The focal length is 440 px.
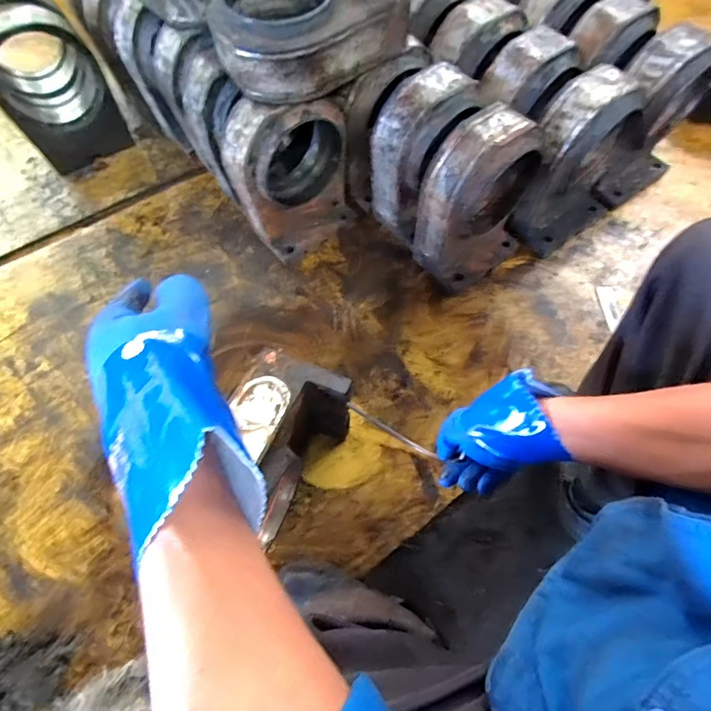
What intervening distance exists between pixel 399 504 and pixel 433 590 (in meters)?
0.14

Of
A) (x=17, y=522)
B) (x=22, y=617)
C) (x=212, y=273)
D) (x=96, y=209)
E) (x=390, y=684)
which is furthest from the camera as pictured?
(x=96, y=209)

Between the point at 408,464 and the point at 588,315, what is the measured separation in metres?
0.51

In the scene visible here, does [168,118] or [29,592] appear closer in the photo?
[29,592]

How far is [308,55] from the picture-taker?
0.67 m

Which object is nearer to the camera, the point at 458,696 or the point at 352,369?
the point at 458,696

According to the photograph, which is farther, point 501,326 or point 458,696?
point 501,326

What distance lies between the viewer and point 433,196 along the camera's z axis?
760 millimetres

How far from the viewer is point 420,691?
288 mm

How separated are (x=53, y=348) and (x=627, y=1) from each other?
4.570ft

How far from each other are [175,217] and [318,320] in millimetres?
455

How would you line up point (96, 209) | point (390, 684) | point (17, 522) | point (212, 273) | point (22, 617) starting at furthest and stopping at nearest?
point (96, 209) > point (212, 273) > point (17, 522) > point (22, 617) > point (390, 684)

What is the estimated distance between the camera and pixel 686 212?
3.494ft

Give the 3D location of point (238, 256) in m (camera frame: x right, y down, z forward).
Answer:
(-0.263, -0.223, 0.979)

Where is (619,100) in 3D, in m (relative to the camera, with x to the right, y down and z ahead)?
(0.463, -0.448, 0.765)

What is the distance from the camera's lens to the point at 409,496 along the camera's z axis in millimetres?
751

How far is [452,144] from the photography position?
71.5 centimetres

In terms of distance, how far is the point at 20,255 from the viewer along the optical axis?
0.99 meters

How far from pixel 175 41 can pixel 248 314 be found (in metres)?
0.54

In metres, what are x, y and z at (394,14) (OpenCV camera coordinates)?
(0.063, -0.556, 0.711)

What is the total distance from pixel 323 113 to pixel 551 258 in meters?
0.59

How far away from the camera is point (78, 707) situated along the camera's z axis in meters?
0.60

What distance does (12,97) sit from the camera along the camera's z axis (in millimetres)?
986
